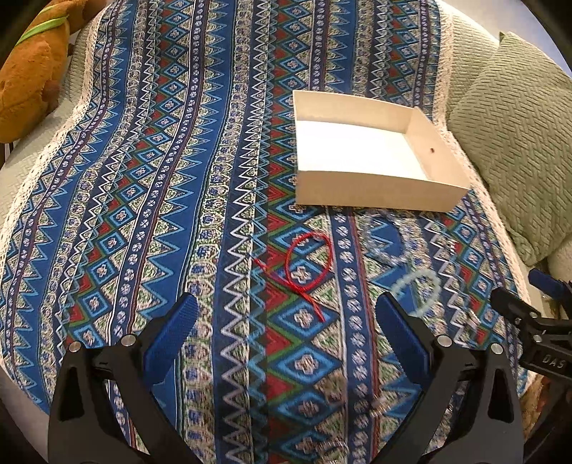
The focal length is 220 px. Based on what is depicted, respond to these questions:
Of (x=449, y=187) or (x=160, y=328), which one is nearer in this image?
(x=160, y=328)

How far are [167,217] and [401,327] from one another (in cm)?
22.8

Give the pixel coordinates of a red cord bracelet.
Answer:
(309, 264)

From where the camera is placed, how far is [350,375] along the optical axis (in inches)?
5.49

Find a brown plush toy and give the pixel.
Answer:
[29, 71]

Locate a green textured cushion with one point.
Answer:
[514,142]

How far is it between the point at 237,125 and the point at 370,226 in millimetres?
240

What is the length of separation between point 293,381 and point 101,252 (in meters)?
0.237

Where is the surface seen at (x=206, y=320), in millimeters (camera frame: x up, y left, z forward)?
(-70, 63, 160)

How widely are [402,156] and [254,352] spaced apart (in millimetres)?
306

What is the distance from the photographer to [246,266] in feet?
0.612

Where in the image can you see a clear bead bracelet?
(387,243)

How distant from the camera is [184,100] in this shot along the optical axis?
0.981 feet

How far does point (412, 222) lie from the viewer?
21.7 centimetres

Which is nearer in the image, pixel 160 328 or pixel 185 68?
pixel 160 328

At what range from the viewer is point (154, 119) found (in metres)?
0.293

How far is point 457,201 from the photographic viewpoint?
0.661 ft

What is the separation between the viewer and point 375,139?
0.292 metres

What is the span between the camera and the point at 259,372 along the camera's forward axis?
0.459 feet

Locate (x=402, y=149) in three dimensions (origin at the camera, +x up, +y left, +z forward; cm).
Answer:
(12.9, -17.9, 28.6)

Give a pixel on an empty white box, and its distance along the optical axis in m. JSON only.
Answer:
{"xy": [375, 193], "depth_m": 0.201}

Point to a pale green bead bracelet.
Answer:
(418, 288)
